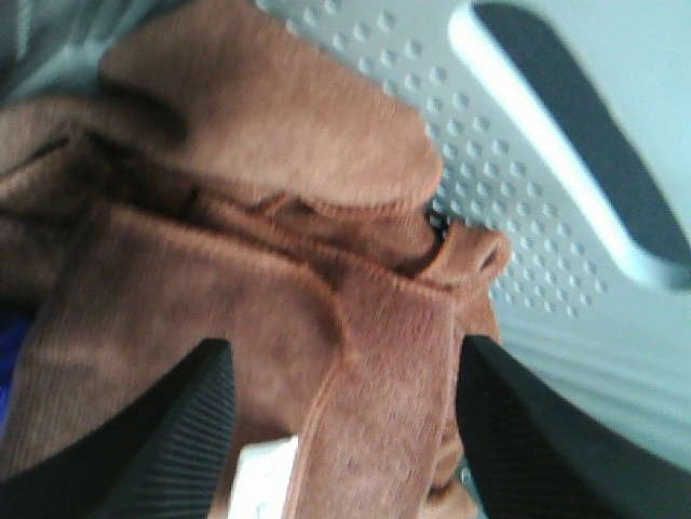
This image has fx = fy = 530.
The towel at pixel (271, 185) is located 6 cm from the end effector's fingertips.
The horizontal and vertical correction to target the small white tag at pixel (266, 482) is 2 cm left and 4 cm down.
